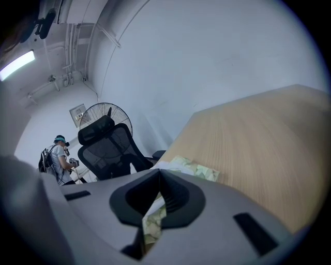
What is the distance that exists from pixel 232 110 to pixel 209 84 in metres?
0.300

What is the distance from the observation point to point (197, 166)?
5.11 inches

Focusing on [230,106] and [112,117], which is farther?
[112,117]

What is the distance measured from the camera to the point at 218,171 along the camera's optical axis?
144 millimetres

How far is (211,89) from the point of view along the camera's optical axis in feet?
1.683

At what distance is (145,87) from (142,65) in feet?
0.828

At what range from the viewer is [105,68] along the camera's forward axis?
3.347 feet

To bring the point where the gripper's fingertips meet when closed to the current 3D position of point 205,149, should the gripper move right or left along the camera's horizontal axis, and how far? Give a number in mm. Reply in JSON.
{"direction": "right", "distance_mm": 143}

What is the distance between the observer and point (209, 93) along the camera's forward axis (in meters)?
0.534

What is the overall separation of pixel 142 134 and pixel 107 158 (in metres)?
0.839

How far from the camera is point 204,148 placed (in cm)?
23.6

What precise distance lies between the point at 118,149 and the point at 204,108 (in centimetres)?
84.3

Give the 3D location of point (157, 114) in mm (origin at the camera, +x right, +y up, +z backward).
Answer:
(-69, 228, -958)

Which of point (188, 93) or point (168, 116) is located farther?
point (168, 116)

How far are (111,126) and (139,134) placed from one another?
806mm

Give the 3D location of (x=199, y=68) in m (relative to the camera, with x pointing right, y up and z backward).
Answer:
(0.280, 0.492, -0.472)

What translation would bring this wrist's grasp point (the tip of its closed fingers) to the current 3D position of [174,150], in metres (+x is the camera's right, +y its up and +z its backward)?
(0.055, -0.024, -0.211)

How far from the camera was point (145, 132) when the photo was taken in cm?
130.1

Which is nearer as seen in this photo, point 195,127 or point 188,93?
point 195,127

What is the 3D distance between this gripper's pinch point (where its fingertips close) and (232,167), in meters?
0.163

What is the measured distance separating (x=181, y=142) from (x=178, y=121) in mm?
533

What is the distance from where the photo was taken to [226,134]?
0.228 metres

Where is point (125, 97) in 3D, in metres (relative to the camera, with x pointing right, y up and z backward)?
(-0.616, 0.572, -1.130)

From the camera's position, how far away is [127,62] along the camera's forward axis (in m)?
0.756

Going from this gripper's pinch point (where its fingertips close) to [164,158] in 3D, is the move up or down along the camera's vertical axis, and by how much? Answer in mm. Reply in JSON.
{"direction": "down", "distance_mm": 51}

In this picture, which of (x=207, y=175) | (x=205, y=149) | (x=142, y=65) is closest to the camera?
(x=207, y=175)

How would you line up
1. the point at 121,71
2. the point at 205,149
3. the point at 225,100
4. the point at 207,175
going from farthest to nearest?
the point at 121,71, the point at 225,100, the point at 205,149, the point at 207,175
